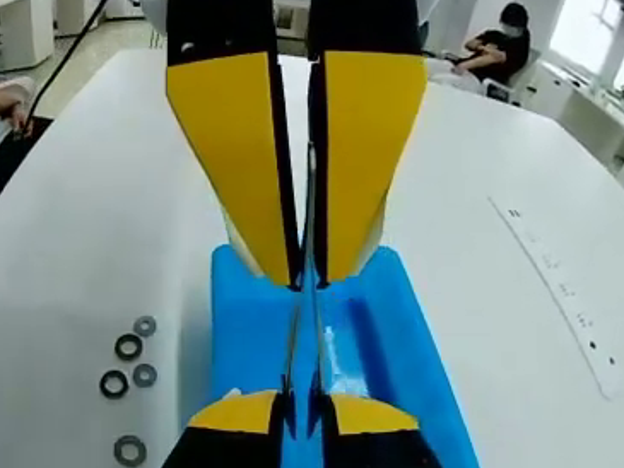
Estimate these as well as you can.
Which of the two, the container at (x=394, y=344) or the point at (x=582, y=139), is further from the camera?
That would be the point at (x=582, y=139).
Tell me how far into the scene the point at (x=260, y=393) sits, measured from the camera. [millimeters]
Roughly 101 mm.
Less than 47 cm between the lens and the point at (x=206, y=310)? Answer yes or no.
yes
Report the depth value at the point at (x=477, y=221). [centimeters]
That's 38.5 cm.
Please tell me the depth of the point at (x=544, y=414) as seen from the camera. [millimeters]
Close to 218 mm.
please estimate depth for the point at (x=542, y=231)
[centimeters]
I'd estimate 40.4 cm.
